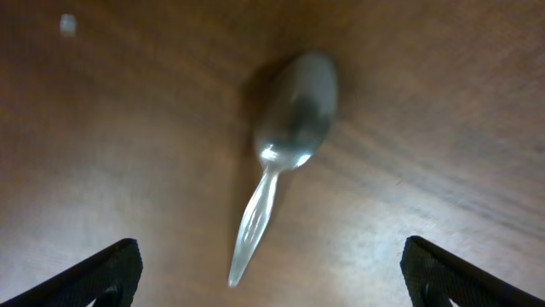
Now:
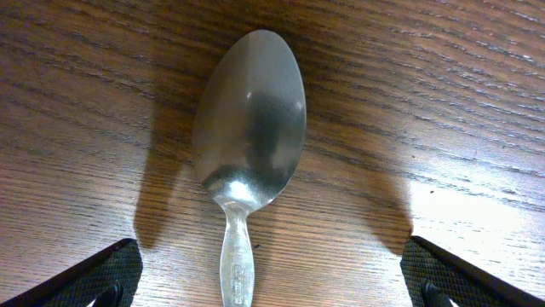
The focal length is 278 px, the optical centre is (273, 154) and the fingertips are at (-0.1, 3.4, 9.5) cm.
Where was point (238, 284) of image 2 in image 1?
[254, 226]
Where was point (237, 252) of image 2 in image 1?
[262, 200]
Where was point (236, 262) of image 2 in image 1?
[259, 208]
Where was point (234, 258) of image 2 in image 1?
[258, 206]
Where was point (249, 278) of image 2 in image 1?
[264, 222]
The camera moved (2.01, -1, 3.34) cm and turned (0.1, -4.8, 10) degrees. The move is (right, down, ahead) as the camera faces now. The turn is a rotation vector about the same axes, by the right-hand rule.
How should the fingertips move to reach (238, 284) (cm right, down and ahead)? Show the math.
Same point in image 1: (254, 226)
Lens distortion: small
With the camera's turn undone = (254, 226) rotated by (-0.1, 4.8, -10) degrees = (290, 227)
Shift in y = 227 - 284 = -57 px
Pixels from centre = 227 - 154 = 73 px
Depth = (focal length × move down - pixels from centre × move ahead) / shift = (278 × (-1) - 73 × 3.34) / (-57) = (-278 - 243.82) / (-57) = -521.82 / (-57) = 9.2 cm
Right of the camera = (x - centre x) × depth / focal length = (238 - 273) × 9.2 / 278 = -1.2 cm
Down from the camera = (y - centre y) × depth / focal length = (284 - 154) × 9.2 / 278 = 4.3 cm
From the fingertips = (right, down, depth) - fingertips = (-1.2, 4.3, 9.2) - (-0.1, 3.4, 9.5) = (-1.1, 0.9, -0.3) cm
Would closing now pinch that exact spot? yes
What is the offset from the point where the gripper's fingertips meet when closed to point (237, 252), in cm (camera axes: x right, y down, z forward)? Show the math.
Same point in image 1: (262, 200)
Lens distortion: small
With the camera's turn undone = (262, 200) rotated by (-0.1, 4.8, -10) degrees = (293, 200)
Shift in x = 293 - 237 = 56 px
Pixels from centre = 293 - 273 = 20 px
Depth = (focal length × move right - pixels from centre × move ahead) / shift = (278 × 2.01 - 20 × 3.34) / 56 = (558.78 - 66.8) / 56 = 491.98 / 56 = 8.8 cm
Right of the camera = (x - centre x) × depth / focal length = (237 - 273) × 8.8 / 278 = -1.1 cm
Down from the camera = (y - centre y) × depth / focal length = (252 - 154) × 8.8 / 278 = 3.1 cm
From the fingertips = (right, down, depth) - fingertips = (-1.1, 3.1, 8.8) - (-0.1, 3.4, 9.5) = (-1.0, -0.3, -0.7) cm
Would closing now pinch that exact spot? yes
